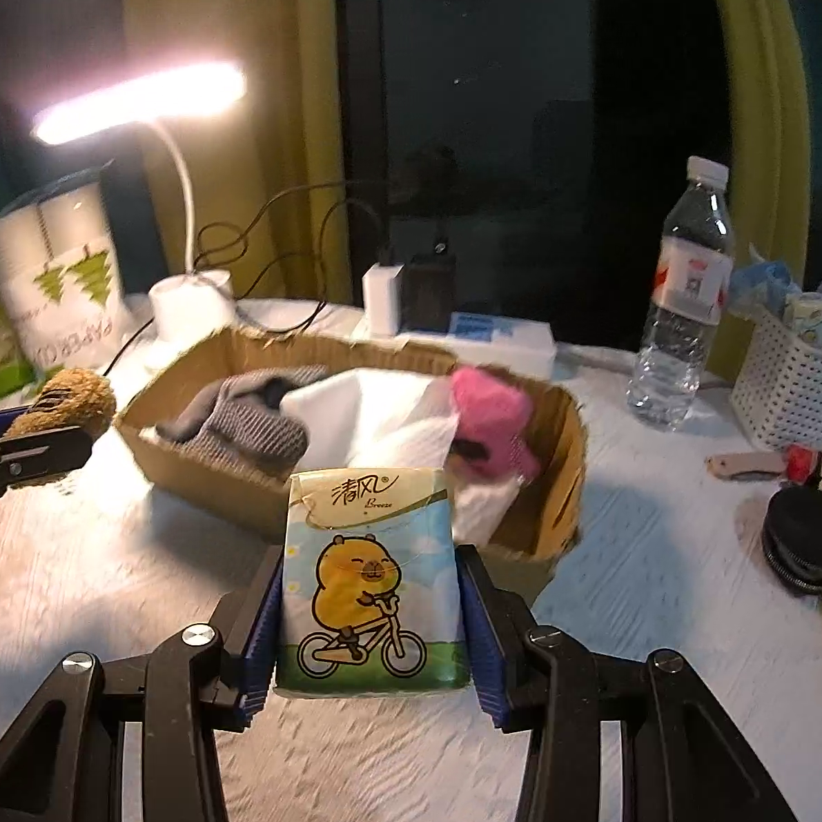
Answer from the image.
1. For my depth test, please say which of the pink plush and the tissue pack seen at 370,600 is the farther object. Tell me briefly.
The pink plush sits farther back.
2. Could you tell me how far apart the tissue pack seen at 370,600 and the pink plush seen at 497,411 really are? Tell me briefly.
I'd say 14.5 cm.
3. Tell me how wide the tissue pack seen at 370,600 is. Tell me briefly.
4.3 cm
